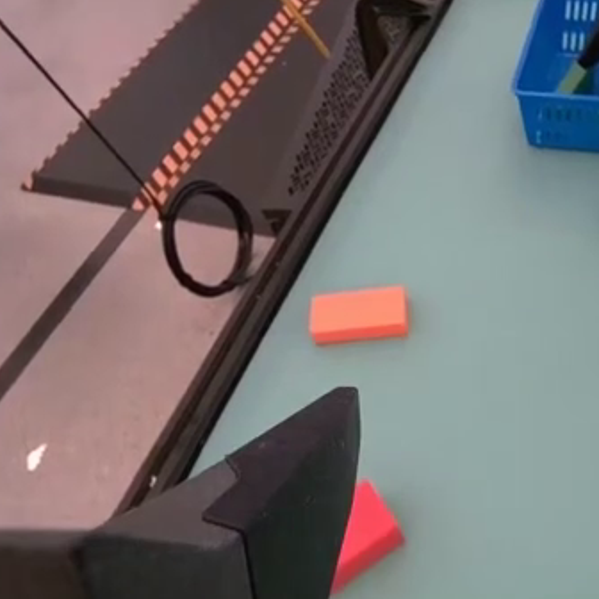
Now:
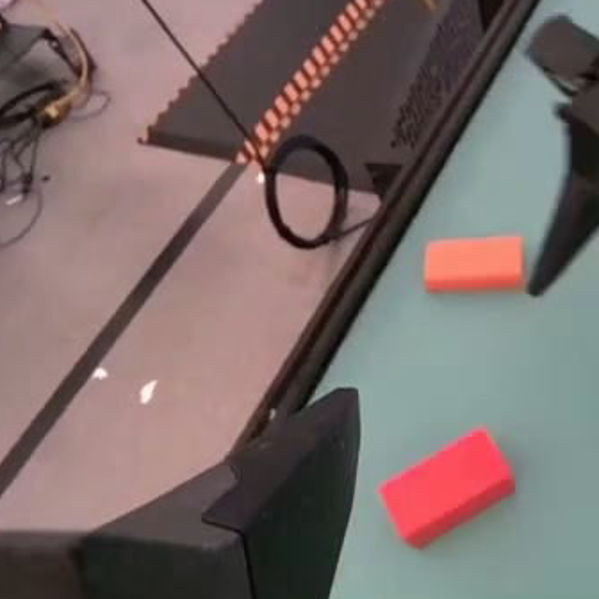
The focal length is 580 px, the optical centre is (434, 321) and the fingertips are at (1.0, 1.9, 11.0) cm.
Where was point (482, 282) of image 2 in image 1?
[368, 333]
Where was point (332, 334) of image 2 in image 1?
[218, 393]
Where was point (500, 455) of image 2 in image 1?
[385, 507]
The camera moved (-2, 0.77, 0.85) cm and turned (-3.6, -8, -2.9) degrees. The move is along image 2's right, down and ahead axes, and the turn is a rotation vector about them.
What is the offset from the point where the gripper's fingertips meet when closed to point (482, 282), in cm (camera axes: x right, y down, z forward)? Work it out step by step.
Match in image 1: (368, 333)
Lens distortion: small
With the camera's turn undone = (368, 333) rotated by (3.6, 8, 2.9) degrees = (450, 295)
Shift in x = 450 − 482 = -32 px
Pixels from centre = 450 − 434 = 16 px
Depth = (focal length × move right − pixels from centre × move ahead) / shift = (580 × (-2) − 16 × 0.85) / (-32) = (-1160 − 13.6) / (-32) = -1173.6 / (-32) = 36.7 cm
Right of the camera = (x − centre x) × depth / focal length = (482 − 434) × 36.7 / 580 = 3.0 cm
Down from the camera = (y − centre y) × depth / focal length = (282 − 321) × 36.7 / 580 = -2.5 cm
Offset = (right, down, depth) − fingertips = (3.0, -2.5, 36.7) − (1.0, 1.9, 11.0) = (2.0, -4.4, 25.7) cm
Between the fingers? no
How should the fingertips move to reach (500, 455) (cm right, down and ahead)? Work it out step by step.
Match in image 1: (385, 507)
Lens distortion: small
With the camera's turn undone = (385, 507) rotated by (3.6, 8, 2.9) degrees = (458, 466)
Shift in x = 458 − 500 = -42 px
Pixels from centre = 458 − 434 = 24 px
Depth = (focal length × move right − pixels from centre × move ahead) / shift = (580 × (-2) − 24 × 0.85) / (-42) = (-1160 − 20.4) / (-42) = -1180.4 / (-42) = 28.1 cm
Right of the camera = (x − centre x) × depth / focal length = (500 − 434) × 28.1 / 580 = 3.2 cm
Down from the camera = (y − centre y) × depth / focal length = (455 − 321) × 28.1 / 580 = 6.5 cm
Offset = (right, down, depth) − fingertips = (3.2, 6.5, 28.1) − (1.0, 1.9, 11.0) = (2.2, 4.6, 17.1) cm
Between the fingers? no
